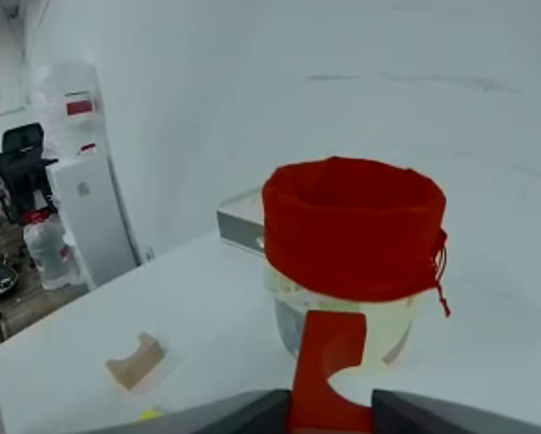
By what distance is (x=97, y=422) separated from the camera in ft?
0.732

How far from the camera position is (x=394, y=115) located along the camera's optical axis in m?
0.389

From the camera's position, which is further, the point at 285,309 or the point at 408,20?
the point at 408,20

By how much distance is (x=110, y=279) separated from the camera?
144.6 cm

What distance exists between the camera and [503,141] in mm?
283

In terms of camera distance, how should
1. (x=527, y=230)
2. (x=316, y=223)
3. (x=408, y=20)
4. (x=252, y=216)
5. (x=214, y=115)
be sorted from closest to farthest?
1. (x=316, y=223)
2. (x=527, y=230)
3. (x=408, y=20)
4. (x=252, y=216)
5. (x=214, y=115)

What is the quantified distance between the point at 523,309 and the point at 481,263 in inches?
3.87

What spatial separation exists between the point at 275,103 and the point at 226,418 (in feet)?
1.820

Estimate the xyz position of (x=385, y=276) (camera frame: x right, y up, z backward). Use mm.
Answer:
(88, -45, -195)

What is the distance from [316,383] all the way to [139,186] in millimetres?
1241

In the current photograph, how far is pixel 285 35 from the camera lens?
487mm

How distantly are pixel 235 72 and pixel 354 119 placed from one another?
311 mm

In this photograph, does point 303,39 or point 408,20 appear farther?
point 303,39

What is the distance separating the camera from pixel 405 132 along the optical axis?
0.385 m

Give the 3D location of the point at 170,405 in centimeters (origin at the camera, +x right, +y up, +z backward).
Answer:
(-11.0, -18.5, -24.1)

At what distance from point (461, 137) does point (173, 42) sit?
2.521ft

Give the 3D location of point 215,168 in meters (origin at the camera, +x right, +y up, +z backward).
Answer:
(-0.146, 0.129, -0.749)

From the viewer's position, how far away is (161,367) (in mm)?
288

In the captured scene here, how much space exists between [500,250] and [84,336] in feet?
2.023

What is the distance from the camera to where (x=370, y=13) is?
366 mm

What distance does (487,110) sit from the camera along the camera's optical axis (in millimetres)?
290

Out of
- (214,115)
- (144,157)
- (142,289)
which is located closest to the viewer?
(142,289)
